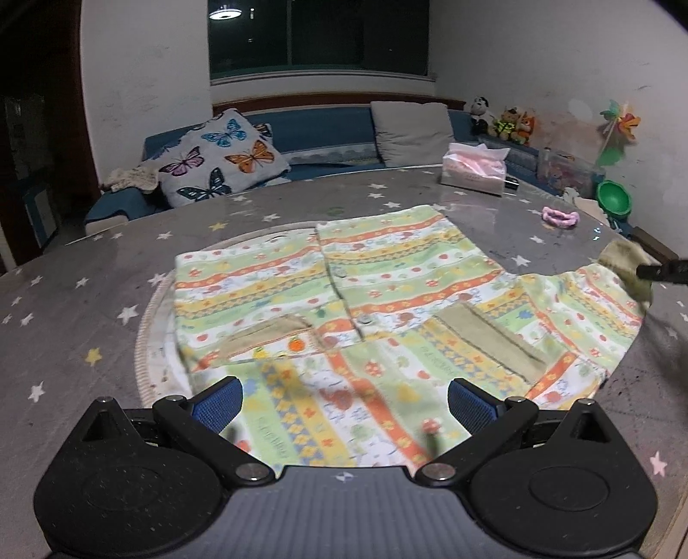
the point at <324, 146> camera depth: 1.82 m
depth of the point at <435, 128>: 1.89 m
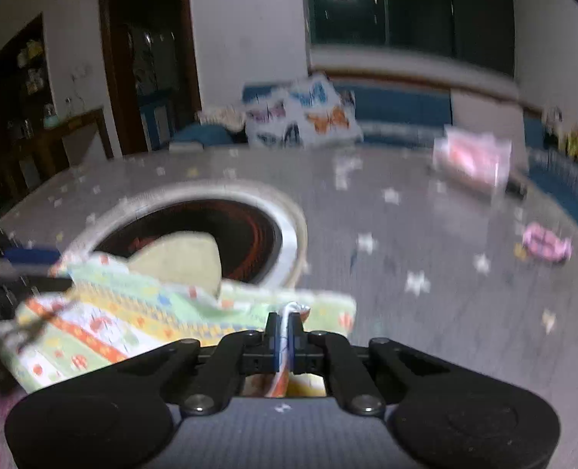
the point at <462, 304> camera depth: 0.20 m
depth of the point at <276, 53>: 1.69 m
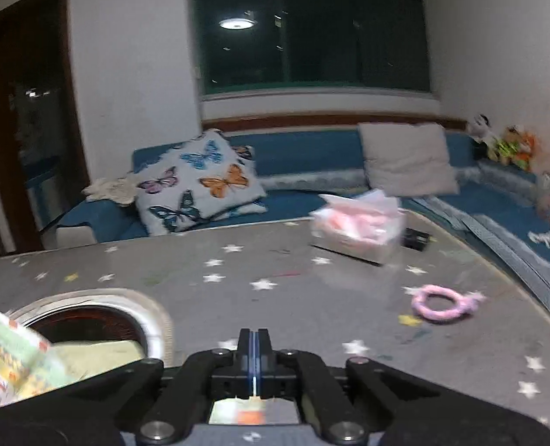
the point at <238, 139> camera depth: 1.88 m
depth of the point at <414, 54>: 2.55 m
